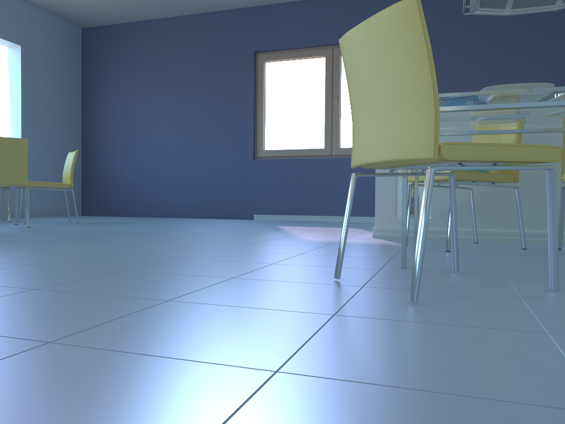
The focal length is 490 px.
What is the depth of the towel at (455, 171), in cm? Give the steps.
Opposite edges: (441, 171), (488, 171)
Actual size ≈ 24.6 cm
Apparent size = 488 − 441 = 47 px
Distance = focal length × actual size ÷ apparent size = 490 × 24.6 ÷ 47 = 256.5 cm
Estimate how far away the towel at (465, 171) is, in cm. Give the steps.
Opposite edges: (439, 171), (490, 171)
Actual size ≈ 26.0 cm
Apparent size = 490 − 439 = 51 px
Distance = focal length × actual size ÷ apparent size = 490 × 26.0 ÷ 51 = 249.8 cm
